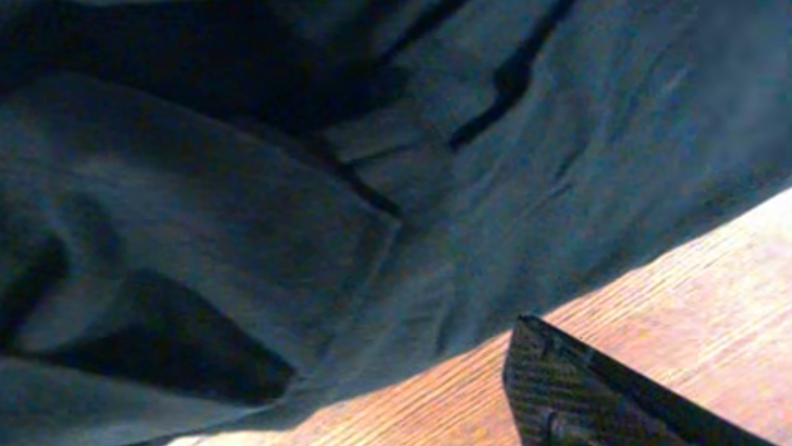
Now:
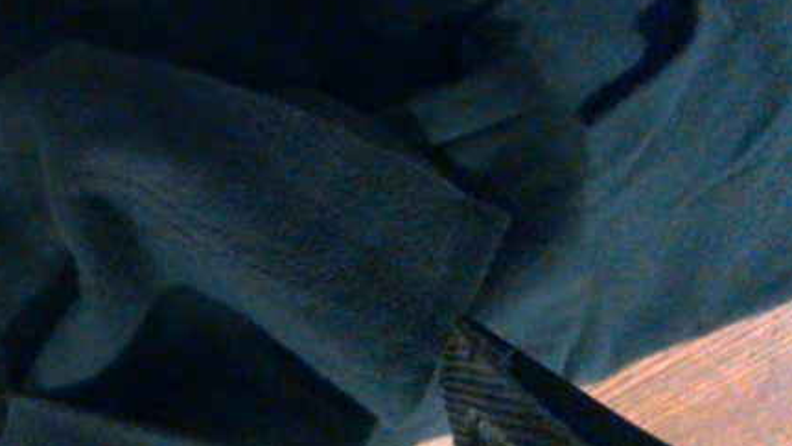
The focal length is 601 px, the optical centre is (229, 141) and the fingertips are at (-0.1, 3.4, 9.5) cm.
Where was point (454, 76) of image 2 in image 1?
[361, 110]
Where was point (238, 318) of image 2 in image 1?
[190, 293]
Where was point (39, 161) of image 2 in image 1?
[37, 164]
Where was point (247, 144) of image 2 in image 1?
[210, 159]
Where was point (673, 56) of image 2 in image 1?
[515, 103]
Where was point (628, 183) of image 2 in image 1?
[485, 197]
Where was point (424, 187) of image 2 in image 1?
[337, 196]
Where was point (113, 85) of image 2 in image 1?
[101, 102]
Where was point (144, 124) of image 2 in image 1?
[128, 139]
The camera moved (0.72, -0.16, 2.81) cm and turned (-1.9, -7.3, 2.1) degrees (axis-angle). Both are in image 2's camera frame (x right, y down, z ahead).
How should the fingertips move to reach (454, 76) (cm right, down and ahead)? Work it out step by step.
In image 1: (361, 110)
Lens distortion: small, but there's too little parallax to triangulate reliably
Estimated depth: about 11.0 cm
Right of the camera = (x - centre x) * depth / focal length = (454 - 229) * 11.0 / 601 = 4.1 cm
Down from the camera = (y - centre y) * depth / focal length = (76 - 141) * 11.0 / 601 = -1.2 cm
Offset = (right, down, depth) - fingertips = (4.1, -1.2, 11.0) - (-0.1, 3.4, 9.5) = (4.2, -4.6, 1.5) cm
Is that point where the fingertips would close? no
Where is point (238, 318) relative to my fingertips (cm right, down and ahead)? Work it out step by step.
In image 1: (190, 293)
Lens distortion: small
Corrected for the turn = (190, 293) rotated by (1.9, 7.3, -2.1) degrees = (272, 272)
Parallax in y = 272 - 318 = -46 px
Pixels from centre = 272 - 141 = 131 px
Depth = (focal length * move down - pixels from centre * move ahead) / parallax = (601 * (-0.16) - 131 * 2.81) / (-46) = (-96.16 - 368.11) / (-46) = -464.27 / (-46) = 10.1 cm
Right of the camera = (x - centre x) * depth / focal length = (238 - 229) * 10.1 / 601 = 0.2 cm
Down from the camera = (y - centre y) * depth / focal length = (318 - 141) * 10.1 / 601 = 3.0 cm
Offset = (right, down, depth) - fingertips = (0.2, 3.0, 10.1) - (-0.1, 3.4, 9.5) = (0.3, -0.4, 0.6) cm
Is that point where the fingertips would close? maybe
